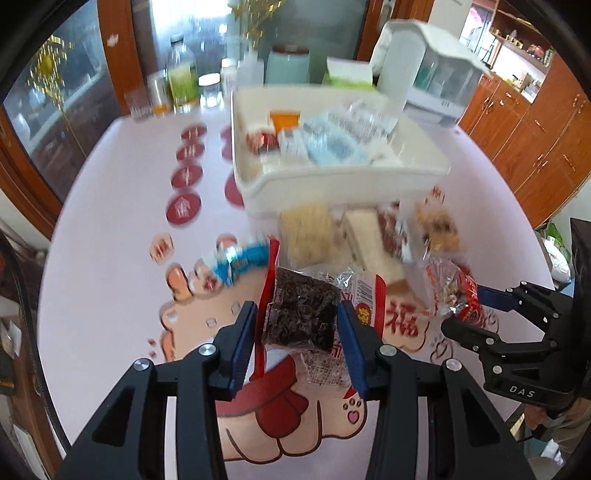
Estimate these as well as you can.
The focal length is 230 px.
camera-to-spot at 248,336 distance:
90 millimetres
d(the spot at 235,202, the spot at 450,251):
308 millimetres
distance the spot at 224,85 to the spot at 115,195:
355 millimetres
